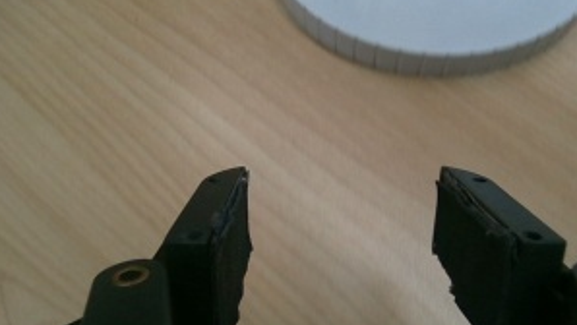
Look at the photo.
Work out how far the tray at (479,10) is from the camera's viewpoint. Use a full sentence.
The image puts the tray at (479,10) at a depth of 18.6 cm.
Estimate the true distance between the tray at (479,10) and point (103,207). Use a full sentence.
A string stretched from the tray at (479,10) to point (103,207) would measure 18.6 cm.
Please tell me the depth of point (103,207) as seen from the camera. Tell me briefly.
The distance between the lens and point (103,207) is 18.3 cm.
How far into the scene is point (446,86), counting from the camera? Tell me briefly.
In camera coordinates, point (446,86) has a depth of 18.7 cm.
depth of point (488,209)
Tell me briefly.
The depth of point (488,209) is 7.9 cm.
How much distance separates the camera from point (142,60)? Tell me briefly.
The z-distance from the camera to point (142,60) is 21.3 cm.
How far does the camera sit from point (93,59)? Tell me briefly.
The depth at point (93,59) is 21.7 cm.
